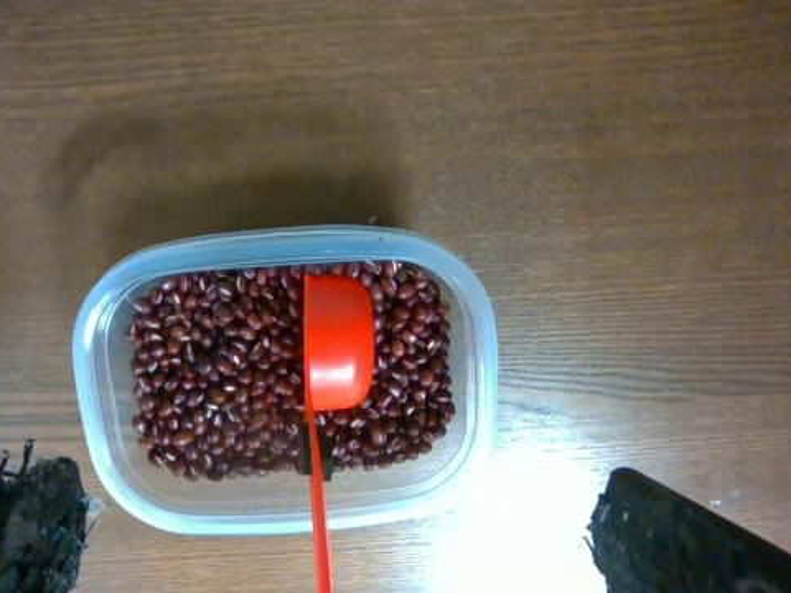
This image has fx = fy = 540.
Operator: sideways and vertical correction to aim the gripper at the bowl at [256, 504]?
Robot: Left 3.9 centimeters and down 10.3 centimeters.
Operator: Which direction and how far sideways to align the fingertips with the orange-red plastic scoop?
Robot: Left 0.4 centimeters.
